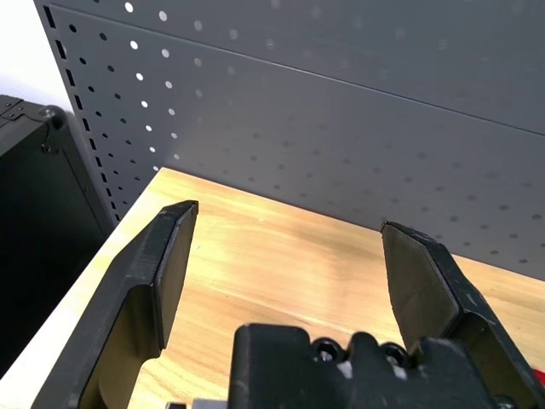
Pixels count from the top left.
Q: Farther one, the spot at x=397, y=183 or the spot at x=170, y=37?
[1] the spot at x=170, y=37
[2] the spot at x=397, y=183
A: [2]
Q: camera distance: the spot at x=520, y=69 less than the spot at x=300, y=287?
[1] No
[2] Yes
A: [2]
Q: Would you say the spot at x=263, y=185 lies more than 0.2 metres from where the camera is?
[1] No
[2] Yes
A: [2]
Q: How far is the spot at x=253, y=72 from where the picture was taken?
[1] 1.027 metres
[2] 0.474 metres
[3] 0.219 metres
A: [3]
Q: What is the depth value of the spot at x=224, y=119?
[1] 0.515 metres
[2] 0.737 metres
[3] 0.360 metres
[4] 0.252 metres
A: [4]
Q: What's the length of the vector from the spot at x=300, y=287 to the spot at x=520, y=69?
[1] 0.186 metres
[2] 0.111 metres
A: [1]
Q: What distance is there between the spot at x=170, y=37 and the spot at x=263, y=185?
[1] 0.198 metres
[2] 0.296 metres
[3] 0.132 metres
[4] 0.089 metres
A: [3]
